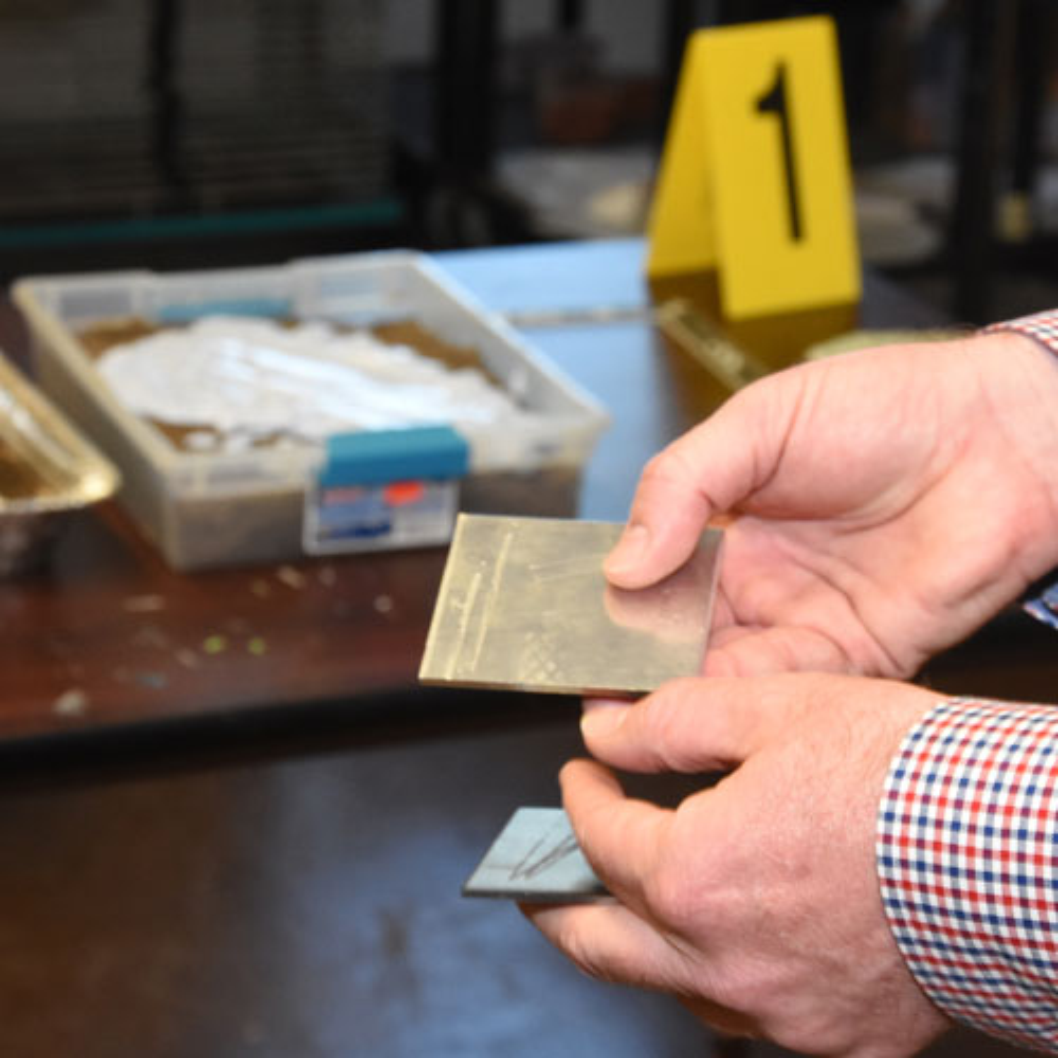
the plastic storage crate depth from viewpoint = 1.41 meters
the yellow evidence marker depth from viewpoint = 1.75 meters
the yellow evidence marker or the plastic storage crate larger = The plastic storage crate
